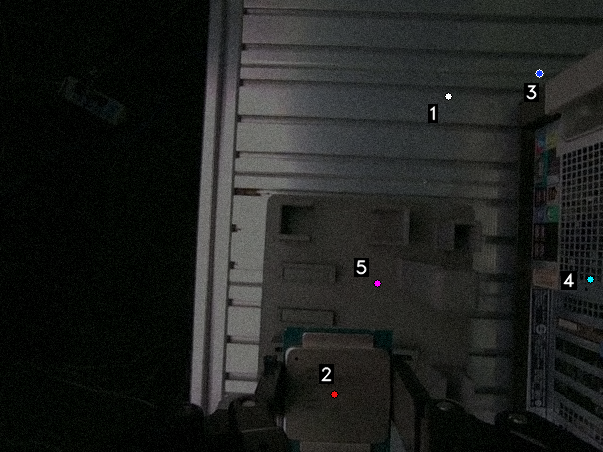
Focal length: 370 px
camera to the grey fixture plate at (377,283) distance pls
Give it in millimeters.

390 mm

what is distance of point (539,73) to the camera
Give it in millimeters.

392 mm

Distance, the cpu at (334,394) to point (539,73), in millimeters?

415 mm

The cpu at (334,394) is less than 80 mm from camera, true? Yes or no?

no

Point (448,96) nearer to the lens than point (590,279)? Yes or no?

no

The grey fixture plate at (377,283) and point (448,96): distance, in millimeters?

214 mm

